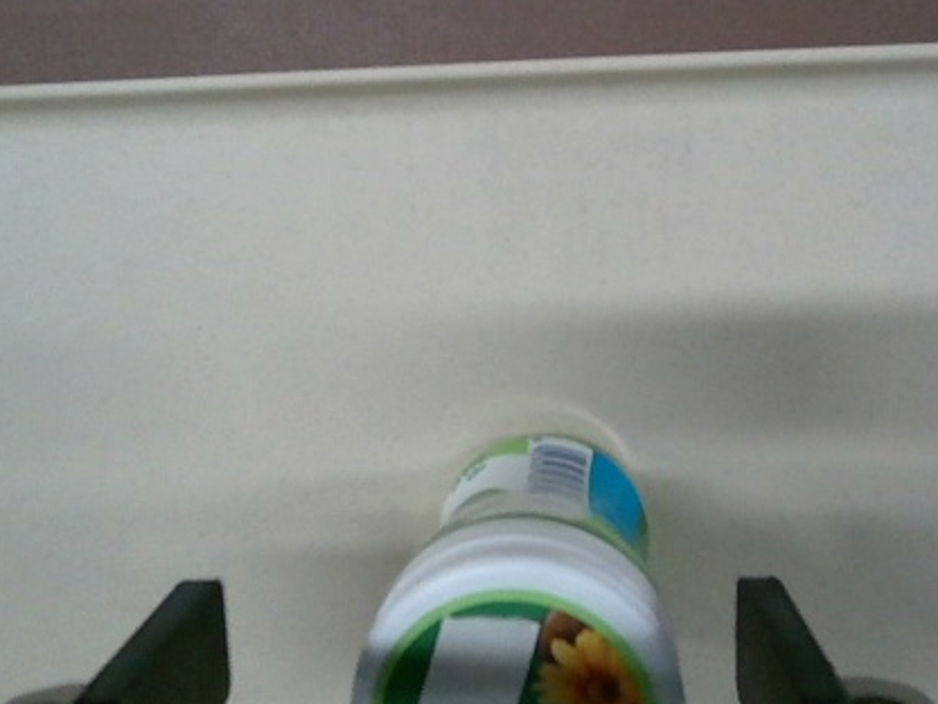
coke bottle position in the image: not in frame
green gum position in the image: (521, 662)
